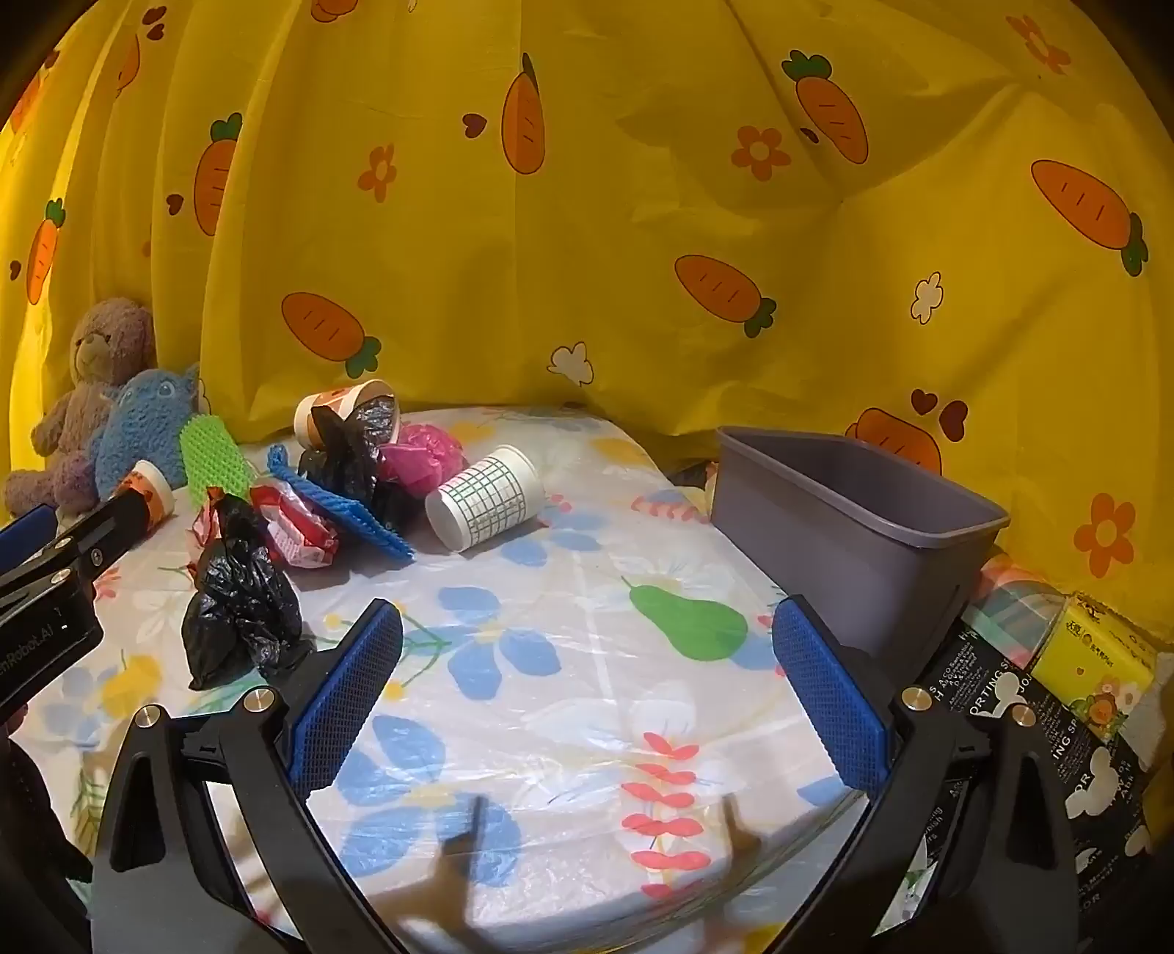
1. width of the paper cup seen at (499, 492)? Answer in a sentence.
The span of the paper cup seen at (499, 492) from edge to edge is 5.6cm.
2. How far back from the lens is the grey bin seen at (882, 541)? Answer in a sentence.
Along the camera's viewing axis, the grey bin seen at (882, 541) is 22.1cm out.
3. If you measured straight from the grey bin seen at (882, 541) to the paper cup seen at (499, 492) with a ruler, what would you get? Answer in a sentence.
The actual distance between the grey bin seen at (882, 541) and the paper cup seen at (499, 492) is close to 26.6cm.
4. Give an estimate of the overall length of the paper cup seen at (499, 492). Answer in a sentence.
Physically, the paper cup seen at (499, 492) is about 9.3cm in length.
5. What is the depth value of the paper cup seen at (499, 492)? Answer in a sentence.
Looking through the camera, the paper cup seen at (499, 492) is about 33.8cm away.
